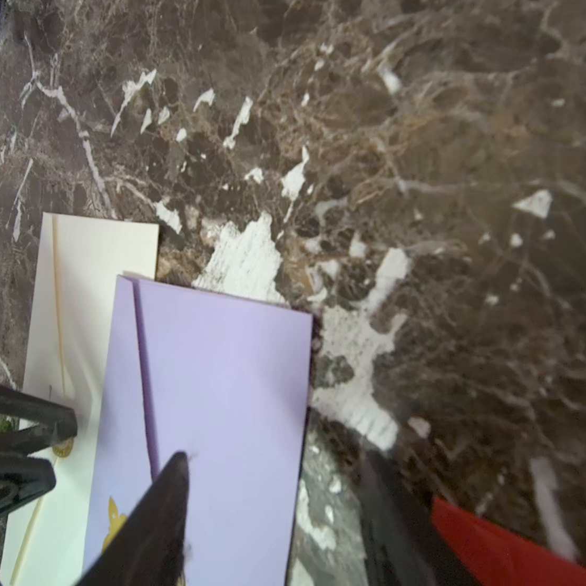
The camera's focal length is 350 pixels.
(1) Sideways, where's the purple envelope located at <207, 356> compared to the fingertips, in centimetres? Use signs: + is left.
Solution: 2.7
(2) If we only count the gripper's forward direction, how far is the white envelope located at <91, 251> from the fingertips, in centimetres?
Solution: 11.4
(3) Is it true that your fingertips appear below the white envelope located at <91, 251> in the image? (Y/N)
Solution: Y
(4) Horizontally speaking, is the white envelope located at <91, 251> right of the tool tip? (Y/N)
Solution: N
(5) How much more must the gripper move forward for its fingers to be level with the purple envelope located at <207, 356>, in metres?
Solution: 0.052
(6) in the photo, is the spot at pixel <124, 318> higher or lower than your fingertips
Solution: higher
